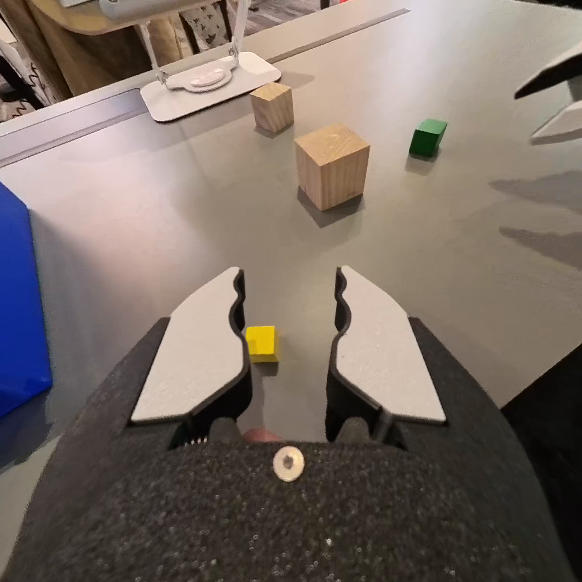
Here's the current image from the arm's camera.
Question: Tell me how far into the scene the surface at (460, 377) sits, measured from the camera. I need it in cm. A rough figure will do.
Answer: 7cm

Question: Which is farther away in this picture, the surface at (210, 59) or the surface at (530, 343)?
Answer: the surface at (210, 59)

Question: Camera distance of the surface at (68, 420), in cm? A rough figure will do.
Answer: 18cm

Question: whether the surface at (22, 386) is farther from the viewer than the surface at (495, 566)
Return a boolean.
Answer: true

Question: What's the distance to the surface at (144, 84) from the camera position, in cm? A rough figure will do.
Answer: 48cm

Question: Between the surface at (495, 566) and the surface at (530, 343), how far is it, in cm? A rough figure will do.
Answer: 18cm

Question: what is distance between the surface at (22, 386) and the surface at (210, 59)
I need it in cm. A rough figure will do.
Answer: 62cm

